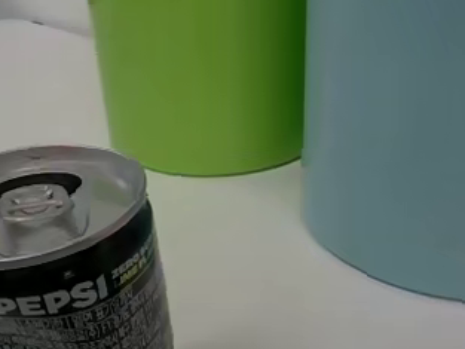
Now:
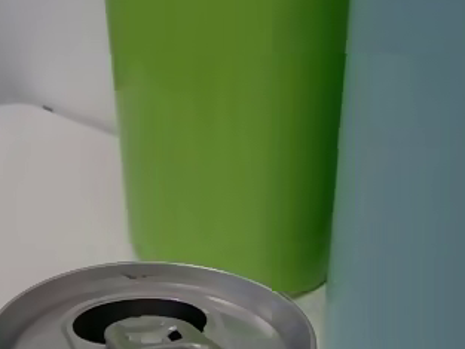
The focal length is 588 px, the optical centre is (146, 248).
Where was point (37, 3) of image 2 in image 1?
out of view
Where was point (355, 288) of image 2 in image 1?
[326, 126]
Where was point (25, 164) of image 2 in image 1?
[9, 70]
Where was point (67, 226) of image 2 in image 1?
[46, 120]
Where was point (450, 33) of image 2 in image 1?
out of view
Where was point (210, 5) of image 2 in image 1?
out of view
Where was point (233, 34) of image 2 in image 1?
out of view
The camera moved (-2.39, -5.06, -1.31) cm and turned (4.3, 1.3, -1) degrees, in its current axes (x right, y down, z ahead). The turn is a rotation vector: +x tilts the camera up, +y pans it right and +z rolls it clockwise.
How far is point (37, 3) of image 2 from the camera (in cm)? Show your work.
In image 1: out of view, so can't triangulate
Depth by eye ≈ 71.9 cm
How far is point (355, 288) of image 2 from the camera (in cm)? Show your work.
In image 1: (326, 126)
Lens distortion: small
Corrected for the turn = (326, 126) rotated by (-4.3, -1.3, 1) degrees = (311, 175)
Shift in y = 175 − 288 = -113 px
Pixels from centre = 175 − 248 = -73 px
Depth = (focal length × move down − pixels from centre × move ahead) ÷ shift = (588 × (-5.06) − (-73) × (-1.31)) ÷ (-113) = (-2975.28 − 95.63) ÷ (-113) = -3070.91 ÷ (-113) = 27.2 cm
